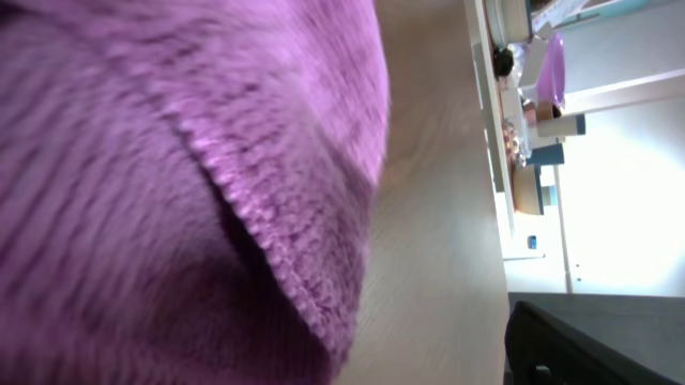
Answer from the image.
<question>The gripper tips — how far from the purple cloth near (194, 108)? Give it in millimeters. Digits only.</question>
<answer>76</answer>
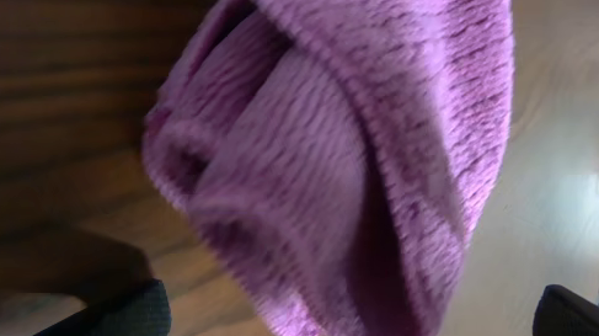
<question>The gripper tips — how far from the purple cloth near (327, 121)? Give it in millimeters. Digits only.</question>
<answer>44</answer>
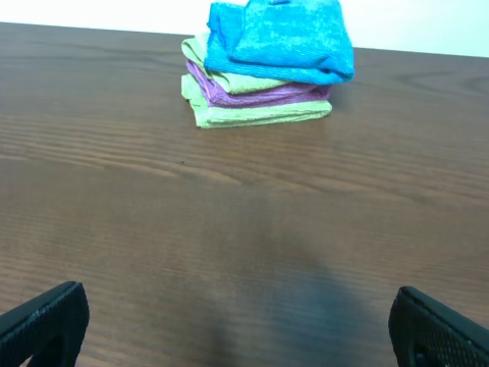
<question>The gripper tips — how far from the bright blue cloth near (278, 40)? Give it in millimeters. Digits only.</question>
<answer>294</answer>
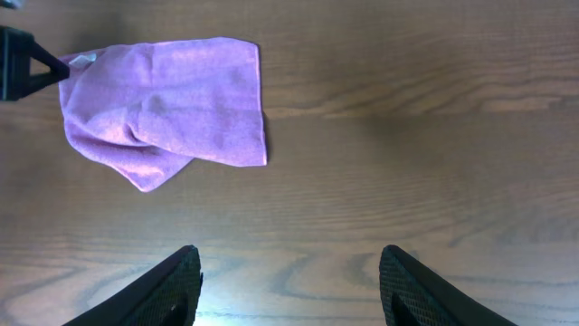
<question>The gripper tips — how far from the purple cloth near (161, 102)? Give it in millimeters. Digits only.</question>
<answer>327</answer>
